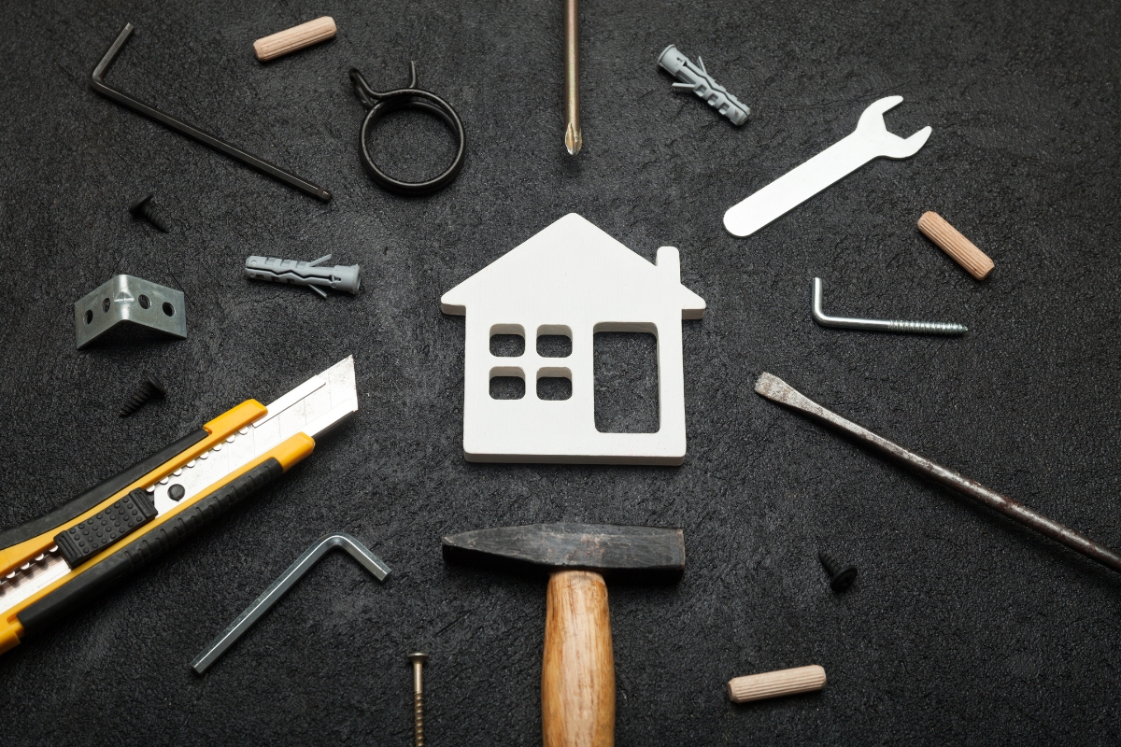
Operator: Tell me the distance from the viewpoint to the black hose clamp. Measure in centimetres.
Robot: 45.4
Operator: How far is the metal hex key near 191,129 from where the picture was taken (centimetres)?
Robot: 44.6
Operator: how far between the black hose clamp near 405,102 and the white house-shaped cutout near 577,309
Measure in centimetres.
Robot: 9.6
Operator: So is the white wrench further from the camera than 30 cm, would you say?
Robot: Yes.
Operator: From the camera, how far is the white house-shaped cutout near 577,309 (centimetres)?
Robot: 42.7
